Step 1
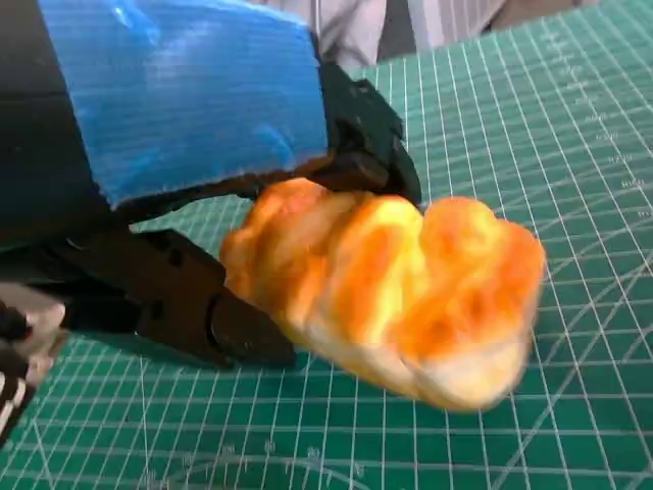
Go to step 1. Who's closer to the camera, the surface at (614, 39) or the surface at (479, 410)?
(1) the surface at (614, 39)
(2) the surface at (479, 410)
2
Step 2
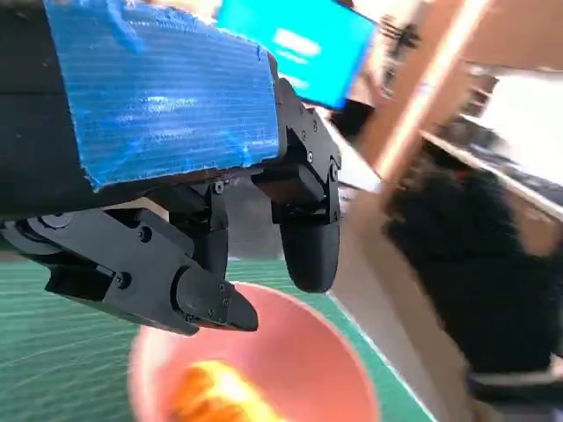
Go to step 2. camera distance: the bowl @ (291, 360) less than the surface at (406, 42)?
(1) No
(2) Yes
2
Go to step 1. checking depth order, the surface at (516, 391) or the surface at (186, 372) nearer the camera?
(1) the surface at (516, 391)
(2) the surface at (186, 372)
1
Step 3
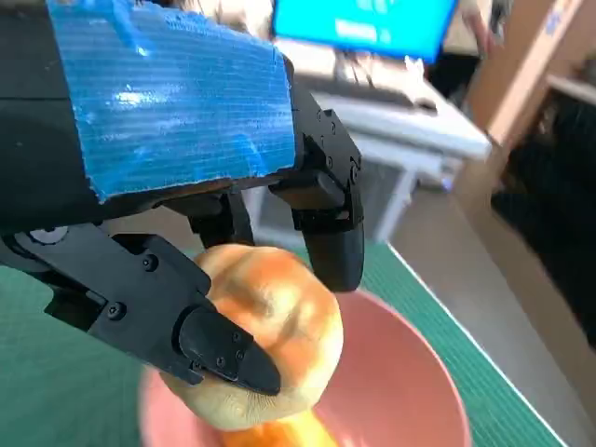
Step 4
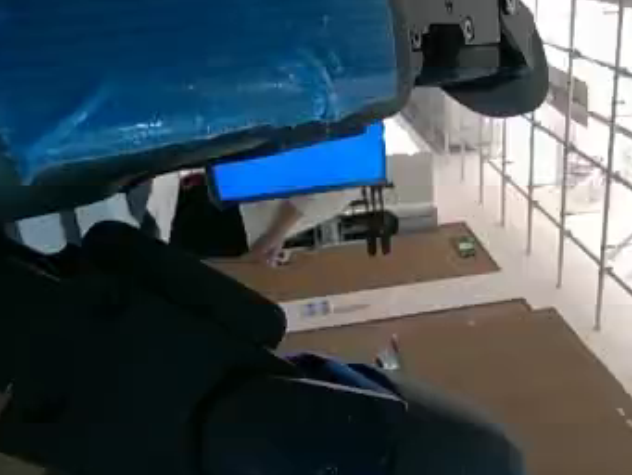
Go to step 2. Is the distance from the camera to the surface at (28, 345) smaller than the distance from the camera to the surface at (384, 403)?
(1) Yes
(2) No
1
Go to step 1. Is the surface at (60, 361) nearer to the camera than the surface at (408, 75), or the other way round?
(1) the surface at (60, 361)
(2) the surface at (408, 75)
1
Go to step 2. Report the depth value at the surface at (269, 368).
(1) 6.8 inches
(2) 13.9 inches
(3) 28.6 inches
2
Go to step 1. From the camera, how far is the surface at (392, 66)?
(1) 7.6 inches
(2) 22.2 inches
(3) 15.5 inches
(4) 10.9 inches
4
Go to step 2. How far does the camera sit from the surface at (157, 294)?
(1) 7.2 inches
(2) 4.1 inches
2
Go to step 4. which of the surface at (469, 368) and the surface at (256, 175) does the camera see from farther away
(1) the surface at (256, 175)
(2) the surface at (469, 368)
2
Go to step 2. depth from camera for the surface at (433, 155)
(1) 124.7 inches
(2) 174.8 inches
1
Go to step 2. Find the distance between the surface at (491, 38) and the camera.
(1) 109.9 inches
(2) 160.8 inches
1
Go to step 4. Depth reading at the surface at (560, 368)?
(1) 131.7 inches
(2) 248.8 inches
1
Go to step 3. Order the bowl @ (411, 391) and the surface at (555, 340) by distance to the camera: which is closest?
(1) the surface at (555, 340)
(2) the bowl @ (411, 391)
2
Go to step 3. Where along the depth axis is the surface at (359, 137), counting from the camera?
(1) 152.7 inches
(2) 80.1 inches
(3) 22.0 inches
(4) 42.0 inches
4
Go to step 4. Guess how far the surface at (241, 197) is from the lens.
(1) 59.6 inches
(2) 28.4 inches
1
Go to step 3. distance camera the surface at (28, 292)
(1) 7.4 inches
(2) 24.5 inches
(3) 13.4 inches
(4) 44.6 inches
3
